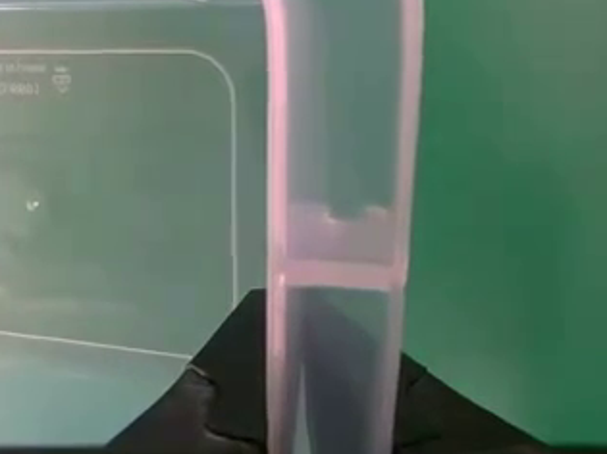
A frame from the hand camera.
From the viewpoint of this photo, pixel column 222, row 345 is 8.1 cm away.
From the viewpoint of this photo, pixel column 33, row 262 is 21.2 cm away.
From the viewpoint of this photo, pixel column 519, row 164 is 19.3 cm away.
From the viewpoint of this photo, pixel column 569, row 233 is 19.8 cm away.
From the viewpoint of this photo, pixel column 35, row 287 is 21.5 cm away.
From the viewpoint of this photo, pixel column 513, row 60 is 18.4 cm away.
